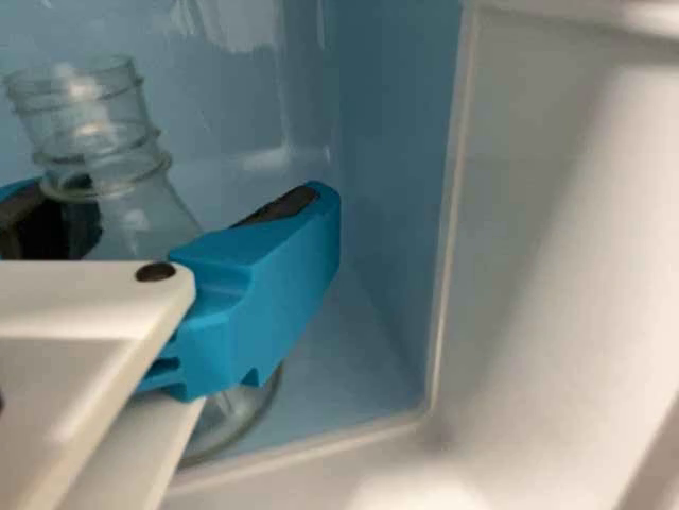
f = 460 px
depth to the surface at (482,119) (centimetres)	11.4
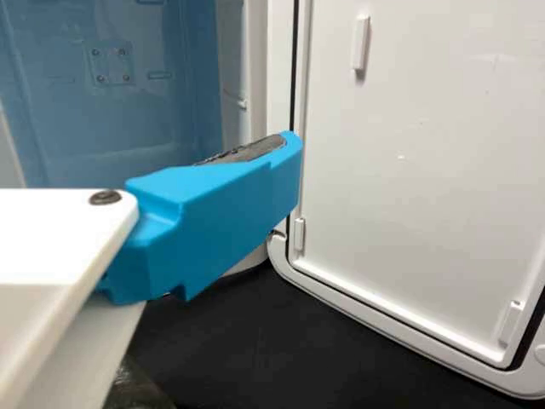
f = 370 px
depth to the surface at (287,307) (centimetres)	37.7
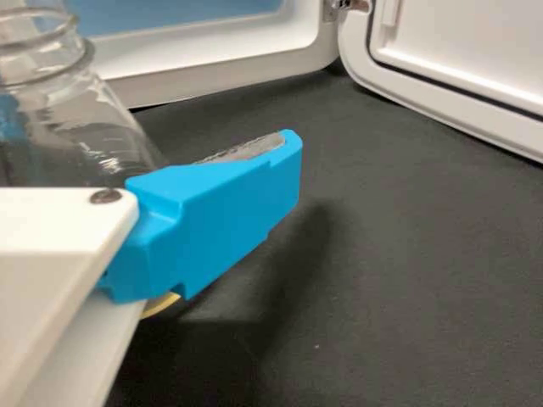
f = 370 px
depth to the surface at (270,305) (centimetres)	16.7
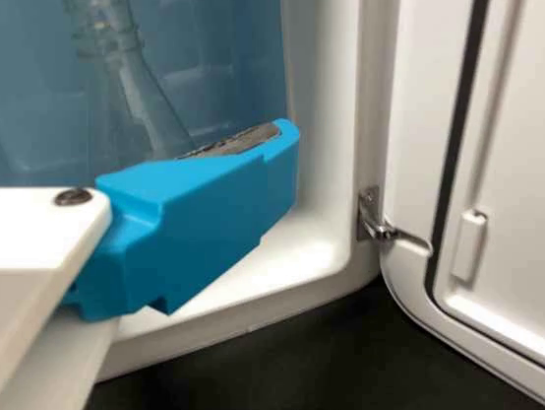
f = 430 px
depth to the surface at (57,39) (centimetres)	30.6
